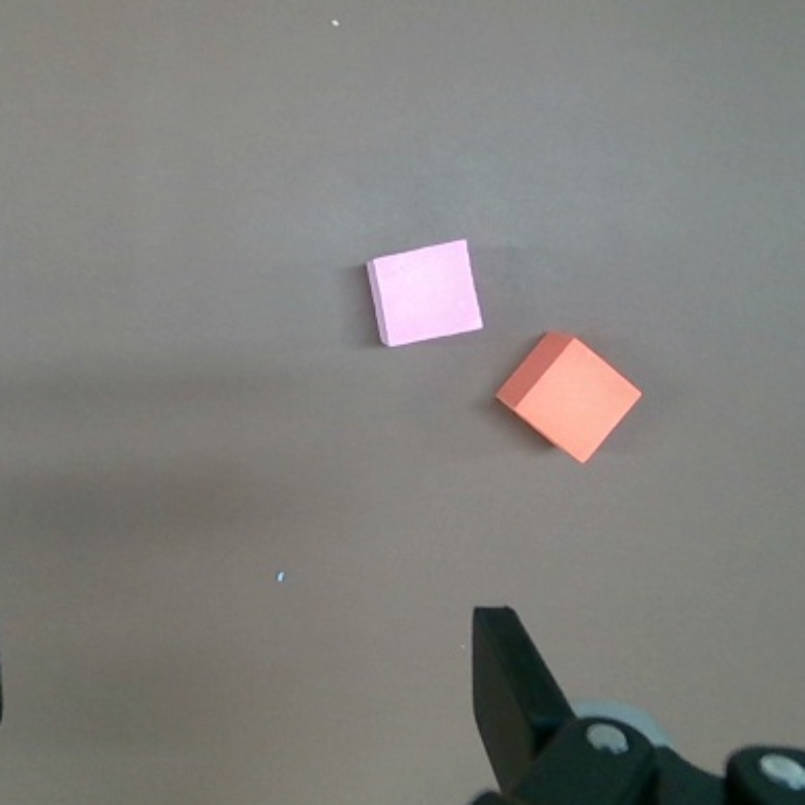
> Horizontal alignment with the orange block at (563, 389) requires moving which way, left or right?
right
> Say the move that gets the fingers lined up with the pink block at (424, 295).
right: 10.3 centimetres and up: 4.0 centimetres
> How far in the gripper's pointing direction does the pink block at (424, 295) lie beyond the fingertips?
37.4 centimetres
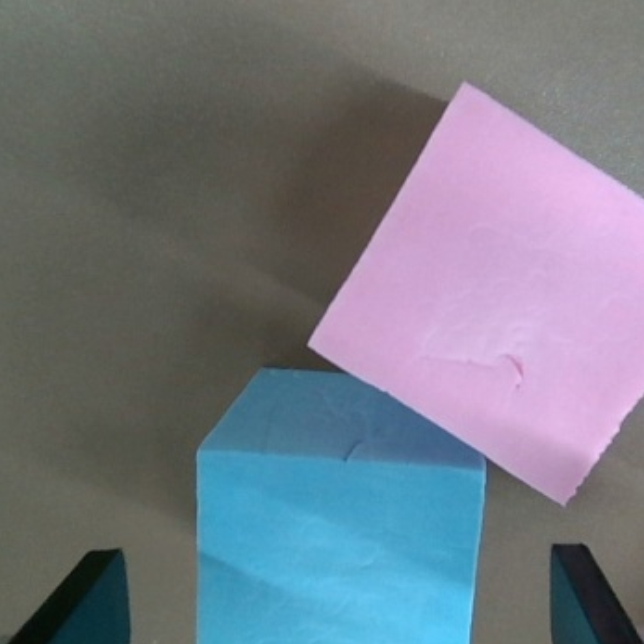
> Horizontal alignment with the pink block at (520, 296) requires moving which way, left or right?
right
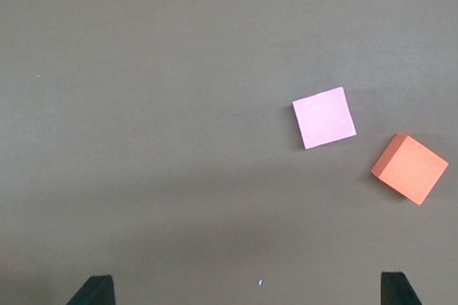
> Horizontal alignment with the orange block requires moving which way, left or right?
right
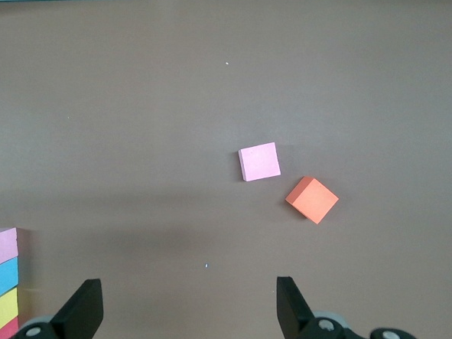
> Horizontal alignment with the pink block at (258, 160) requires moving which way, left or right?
right
